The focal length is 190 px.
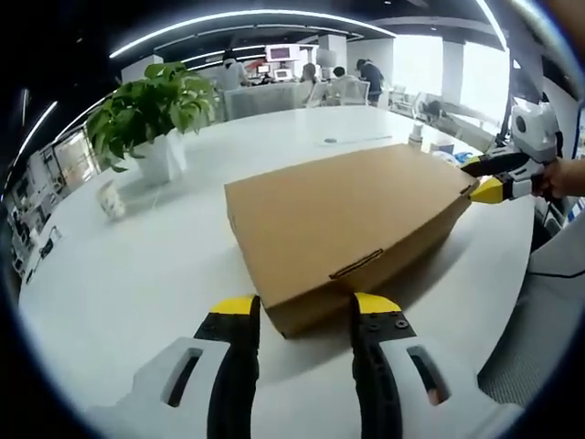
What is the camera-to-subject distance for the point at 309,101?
231.4 centimetres

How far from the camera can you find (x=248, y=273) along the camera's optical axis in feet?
0.723

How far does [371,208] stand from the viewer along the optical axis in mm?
147

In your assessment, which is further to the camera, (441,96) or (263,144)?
(441,96)

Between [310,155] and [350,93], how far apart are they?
9.434 ft

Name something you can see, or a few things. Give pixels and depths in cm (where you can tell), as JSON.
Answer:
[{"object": "potted plant", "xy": [151, 115], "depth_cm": 28.4}, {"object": "small paper cup", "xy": [111, 198]}, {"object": "white table", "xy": [119, 293]}, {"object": "brown cardboard shoe box", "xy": [352, 216], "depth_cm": 14.1}]

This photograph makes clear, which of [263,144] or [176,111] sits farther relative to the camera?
[263,144]

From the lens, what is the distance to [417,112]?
11.422ft

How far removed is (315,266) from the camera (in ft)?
0.358

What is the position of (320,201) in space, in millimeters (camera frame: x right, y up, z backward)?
(16, 9, -156)

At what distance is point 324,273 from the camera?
0.344 ft

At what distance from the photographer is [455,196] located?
0.156 meters

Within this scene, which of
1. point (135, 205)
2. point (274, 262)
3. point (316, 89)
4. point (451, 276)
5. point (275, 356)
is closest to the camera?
point (274, 262)

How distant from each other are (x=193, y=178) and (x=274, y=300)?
425 mm

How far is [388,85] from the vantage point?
3741 mm

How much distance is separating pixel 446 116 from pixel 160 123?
5072mm

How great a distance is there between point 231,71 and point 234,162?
2.426 metres

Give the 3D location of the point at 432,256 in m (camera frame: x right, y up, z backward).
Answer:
(0.182, -0.061, -0.218)
